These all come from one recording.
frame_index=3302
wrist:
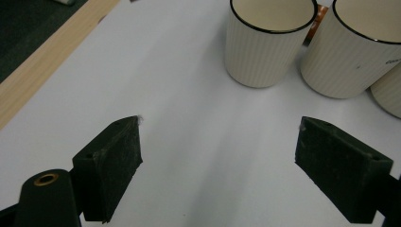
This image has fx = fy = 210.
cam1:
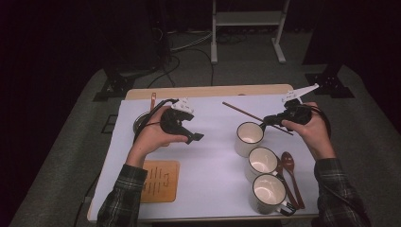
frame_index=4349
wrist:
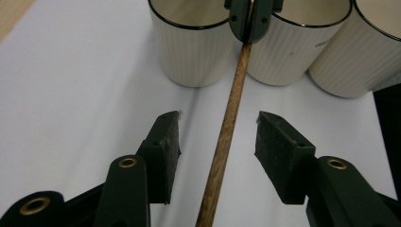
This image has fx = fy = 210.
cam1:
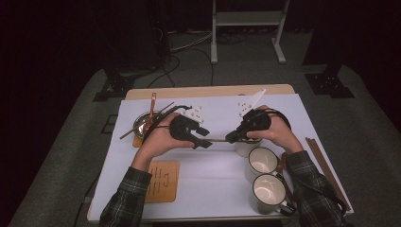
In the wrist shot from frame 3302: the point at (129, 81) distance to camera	29.1 cm
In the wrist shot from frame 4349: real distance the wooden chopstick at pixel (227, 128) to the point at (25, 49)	32.9 cm
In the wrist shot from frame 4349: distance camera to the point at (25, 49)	28.2 cm
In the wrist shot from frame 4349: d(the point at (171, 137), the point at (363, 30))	20.3 cm
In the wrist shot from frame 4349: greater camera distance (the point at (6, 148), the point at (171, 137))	the point at (6, 148)
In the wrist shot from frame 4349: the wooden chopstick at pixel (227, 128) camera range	9.7 cm
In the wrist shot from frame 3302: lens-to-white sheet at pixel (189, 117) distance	26.0 cm
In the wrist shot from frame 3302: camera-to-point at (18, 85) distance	32.4 cm
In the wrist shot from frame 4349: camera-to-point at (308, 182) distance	7.1 cm
